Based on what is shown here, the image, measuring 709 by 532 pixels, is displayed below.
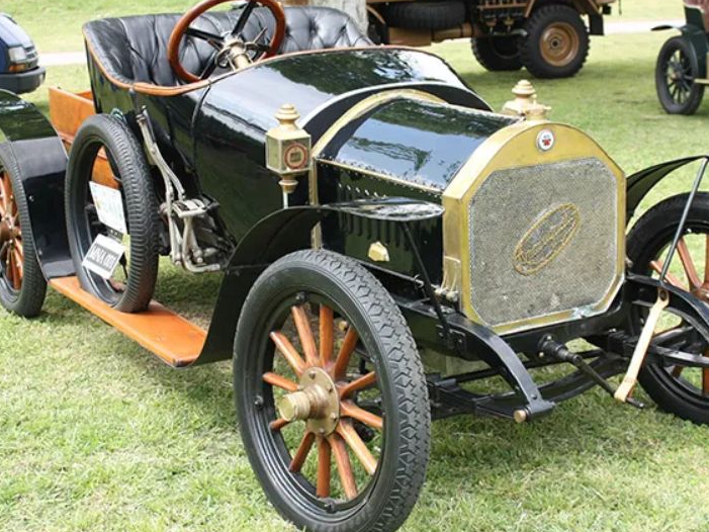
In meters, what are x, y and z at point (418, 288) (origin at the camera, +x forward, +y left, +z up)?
(3.26, -0.19, -0.07)

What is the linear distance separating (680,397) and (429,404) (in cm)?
118

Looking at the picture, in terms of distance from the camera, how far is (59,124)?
5305 mm

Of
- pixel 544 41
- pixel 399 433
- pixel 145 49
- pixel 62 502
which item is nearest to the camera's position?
pixel 399 433

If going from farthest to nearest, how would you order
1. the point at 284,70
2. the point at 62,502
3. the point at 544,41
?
the point at 544,41 → the point at 284,70 → the point at 62,502

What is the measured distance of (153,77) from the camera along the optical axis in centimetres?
501

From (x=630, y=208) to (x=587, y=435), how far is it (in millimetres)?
759

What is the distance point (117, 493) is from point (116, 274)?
239 centimetres

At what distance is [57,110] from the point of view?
209 inches

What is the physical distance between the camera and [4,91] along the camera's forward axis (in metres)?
5.23

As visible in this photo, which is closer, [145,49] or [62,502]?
[62,502]

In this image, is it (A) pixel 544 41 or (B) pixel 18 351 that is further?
(A) pixel 544 41

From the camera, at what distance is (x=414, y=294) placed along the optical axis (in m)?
3.30

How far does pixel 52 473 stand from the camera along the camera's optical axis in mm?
3389

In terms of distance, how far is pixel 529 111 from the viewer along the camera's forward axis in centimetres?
312

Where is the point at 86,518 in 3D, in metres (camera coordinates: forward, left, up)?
(3.09, 0.75, -0.71)

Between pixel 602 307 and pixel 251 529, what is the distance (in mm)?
1238

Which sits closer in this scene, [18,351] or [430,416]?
[430,416]

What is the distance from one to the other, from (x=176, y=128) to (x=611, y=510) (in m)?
2.12

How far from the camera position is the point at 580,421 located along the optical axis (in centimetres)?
363

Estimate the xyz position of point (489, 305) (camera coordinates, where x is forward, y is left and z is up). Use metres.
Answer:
(3.12, -0.39, -0.11)

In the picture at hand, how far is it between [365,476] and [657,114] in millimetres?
7769

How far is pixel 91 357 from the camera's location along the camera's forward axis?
14.6ft
